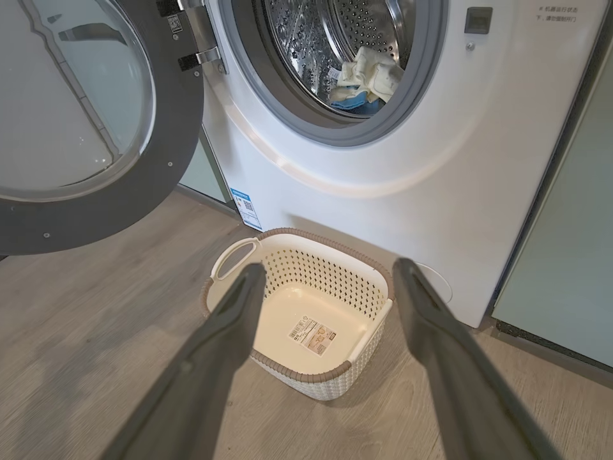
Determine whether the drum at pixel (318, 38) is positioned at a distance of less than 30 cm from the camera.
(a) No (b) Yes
(a)
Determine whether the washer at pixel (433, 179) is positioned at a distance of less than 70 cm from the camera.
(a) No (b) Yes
(b)
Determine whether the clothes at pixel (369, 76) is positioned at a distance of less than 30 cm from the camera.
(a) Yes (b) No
(b)
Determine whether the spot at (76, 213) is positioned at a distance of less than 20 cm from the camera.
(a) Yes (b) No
(b)
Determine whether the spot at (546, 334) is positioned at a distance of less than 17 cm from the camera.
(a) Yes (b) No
(b)
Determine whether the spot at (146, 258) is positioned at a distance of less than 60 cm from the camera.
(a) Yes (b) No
(b)
